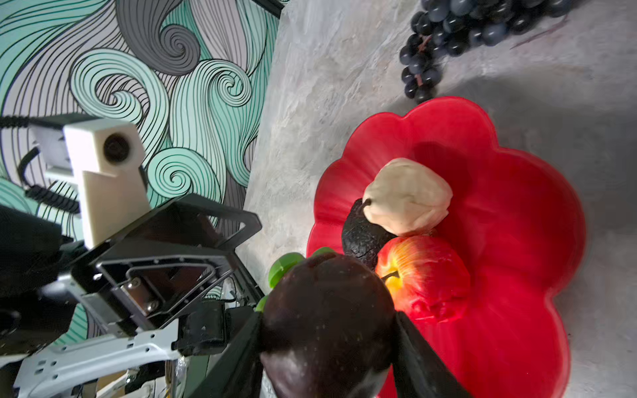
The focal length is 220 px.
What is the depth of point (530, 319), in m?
0.133
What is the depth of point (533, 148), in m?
0.175
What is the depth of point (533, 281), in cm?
13.6
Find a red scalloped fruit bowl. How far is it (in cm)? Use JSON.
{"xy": [514, 228], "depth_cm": 15.8}
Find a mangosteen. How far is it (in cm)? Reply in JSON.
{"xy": [328, 311], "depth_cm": 7.7}
